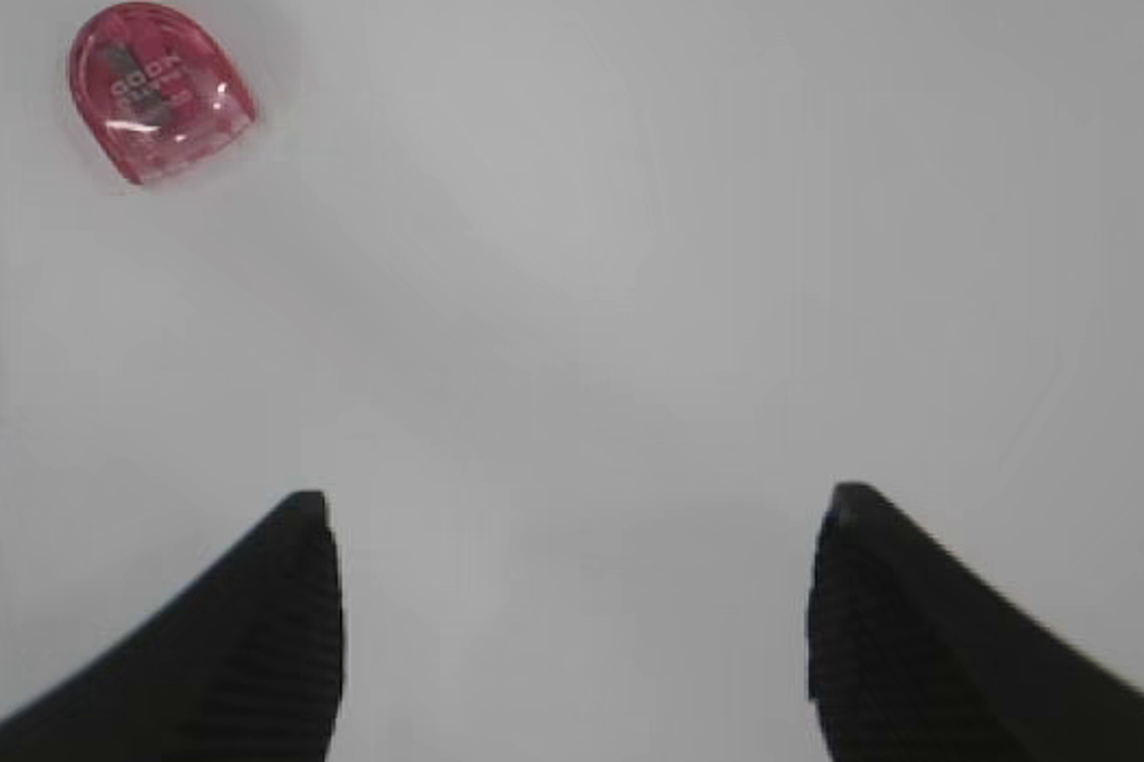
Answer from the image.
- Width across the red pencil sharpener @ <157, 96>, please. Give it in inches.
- 1.4 inches.
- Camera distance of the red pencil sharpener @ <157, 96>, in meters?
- 0.265 meters.
